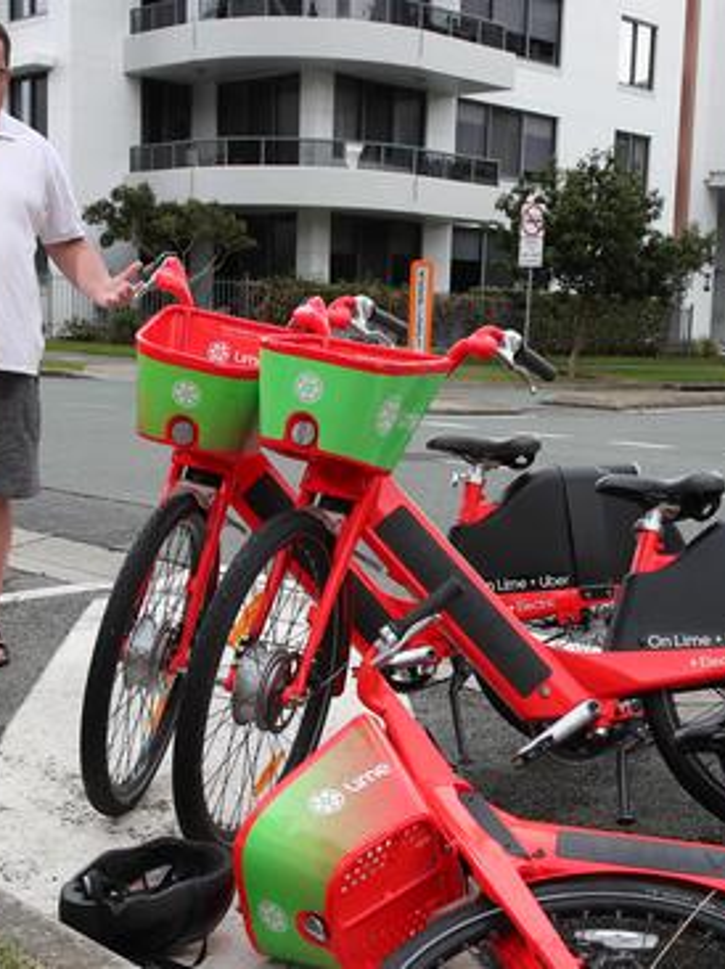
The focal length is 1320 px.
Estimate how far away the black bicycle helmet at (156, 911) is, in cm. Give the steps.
Edges: (57, 900), (232, 900)
Actual size ≈ 36.7 cm
Apparent size = 232 − 57 = 175 px
Distance from the camera = focal length × actual size ÷ apparent size = 1320 × 36.7 ÷ 175 = 276.8 cm
